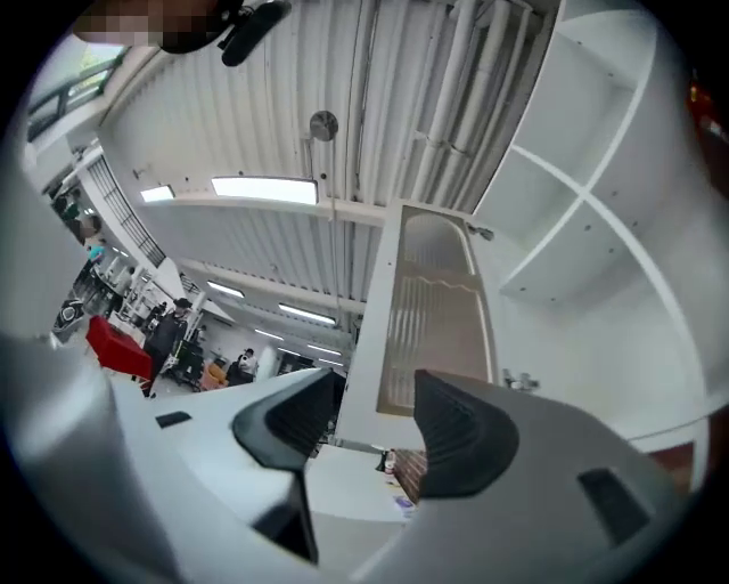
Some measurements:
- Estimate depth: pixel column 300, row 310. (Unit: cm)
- approx. 365.1 centimetres
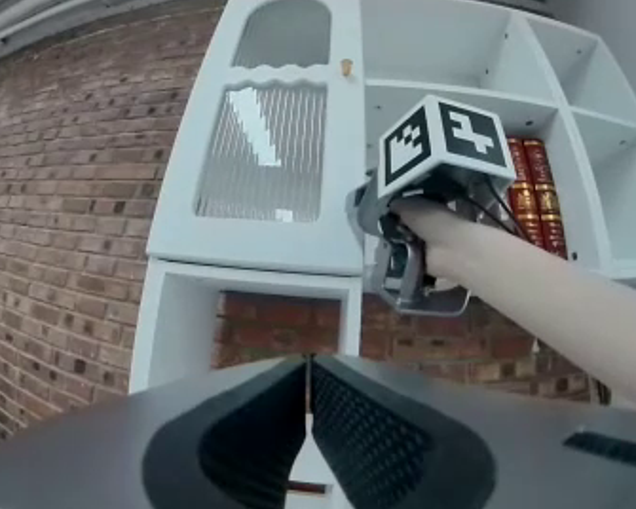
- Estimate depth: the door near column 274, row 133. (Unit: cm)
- approx. 40.0 centimetres
